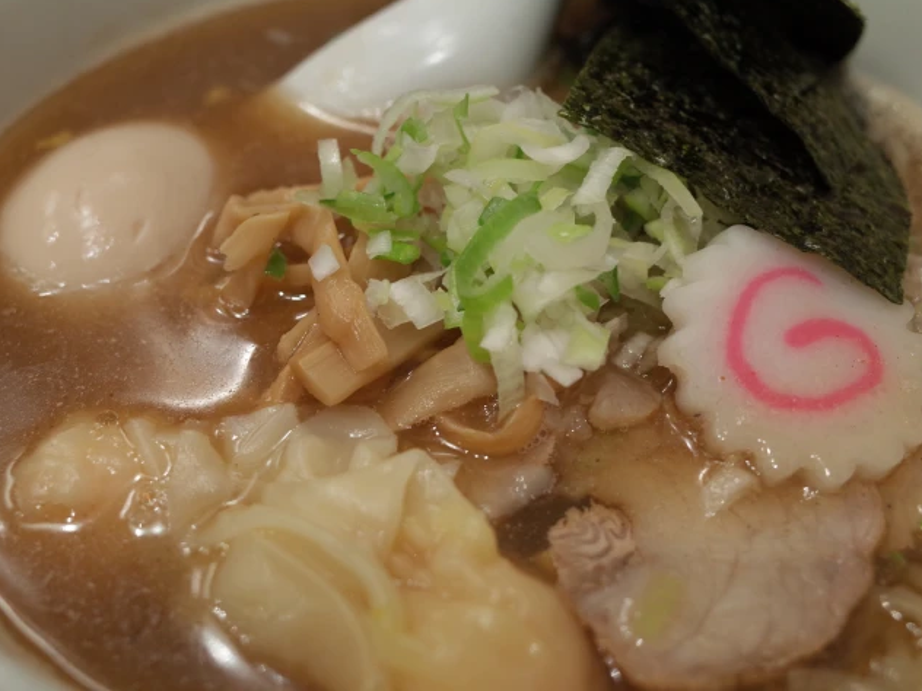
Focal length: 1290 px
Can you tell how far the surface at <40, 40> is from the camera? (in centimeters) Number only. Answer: 29.1
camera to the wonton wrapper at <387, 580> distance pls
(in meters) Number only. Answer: 0.212
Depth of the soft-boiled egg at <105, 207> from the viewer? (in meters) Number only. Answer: 0.266
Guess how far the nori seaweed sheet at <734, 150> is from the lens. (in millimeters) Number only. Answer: 257
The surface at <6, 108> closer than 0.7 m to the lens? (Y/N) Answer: Y
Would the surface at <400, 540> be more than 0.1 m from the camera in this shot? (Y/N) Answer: Y
